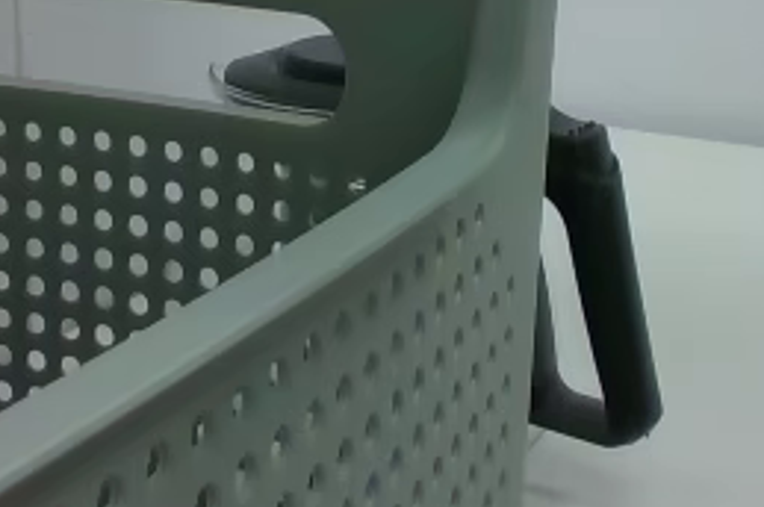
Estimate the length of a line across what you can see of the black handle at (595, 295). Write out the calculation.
Real size ≈ 9.2 cm
Edge pixels: (595, 125), (595, 443)
Size in pixels = 443 - 125 = 318 px
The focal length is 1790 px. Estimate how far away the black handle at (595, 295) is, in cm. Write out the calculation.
Depth = focal length × real size / size in pixels = 1790 × 9.2 / 318 = 51.8 cm
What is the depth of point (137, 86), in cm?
65.8
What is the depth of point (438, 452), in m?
0.310
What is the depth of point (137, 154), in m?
0.438
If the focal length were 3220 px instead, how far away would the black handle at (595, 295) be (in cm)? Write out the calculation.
Depth = focal length × real size / size in pixels = 3220 × 9.2 / 318 = 93.2 cm
